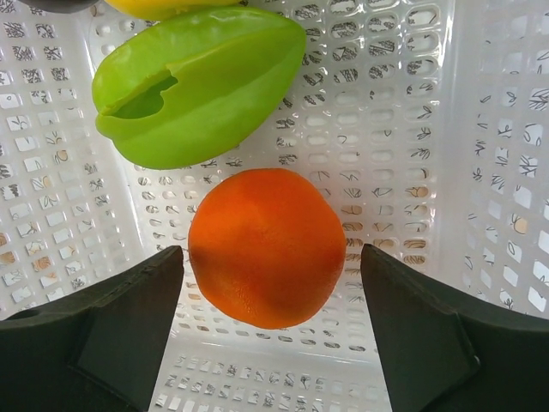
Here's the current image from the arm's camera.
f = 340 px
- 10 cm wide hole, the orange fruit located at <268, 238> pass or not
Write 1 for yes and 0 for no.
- 1
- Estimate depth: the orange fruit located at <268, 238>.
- Its depth is about 13.3 cm.
